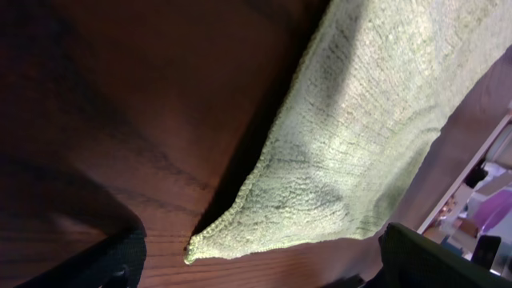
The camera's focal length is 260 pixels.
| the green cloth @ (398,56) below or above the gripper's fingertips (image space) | Above. |
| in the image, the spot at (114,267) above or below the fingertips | Below. |
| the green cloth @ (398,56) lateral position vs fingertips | Right by 83 mm. |
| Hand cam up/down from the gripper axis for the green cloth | Up. |
